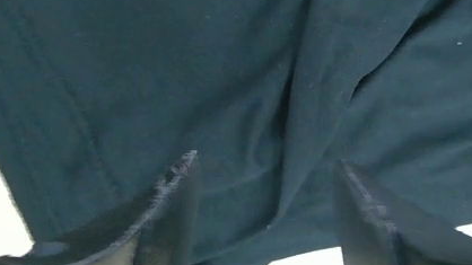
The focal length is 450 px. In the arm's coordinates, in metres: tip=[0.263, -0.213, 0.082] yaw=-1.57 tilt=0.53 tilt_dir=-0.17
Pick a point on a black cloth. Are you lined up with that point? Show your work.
Black cloth: at (409, 8)
Going straight down, the gripper lands at: (256, 101)
Offset right in the picture ≈ 0.064 m
Offset up in the picture ≈ 0.045 m
Picture right, in the arm's axes = (cos(yaw), sin(yaw)) = (cos(-1.57), sin(-1.57)) = (0.001, -1.000)
Picture up, in the arm's axes = (-sin(yaw), cos(yaw)) = (1.000, 0.001)
Move = offset right × picture right + offset up × picture up = 0.064 × (0.001, -1.000) + 0.045 × (1.000, 0.001) = (0.045, -0.064) m
Target = tip + move = (0.263, -0.213) + (0.045, -0.064) = (0.308, -0.277) m
Distance to move = √(0.045² + (-0.064)²) = 0.078 m
Lined up (within 0.02 m)? 0.078 ≥ 0.02, so no
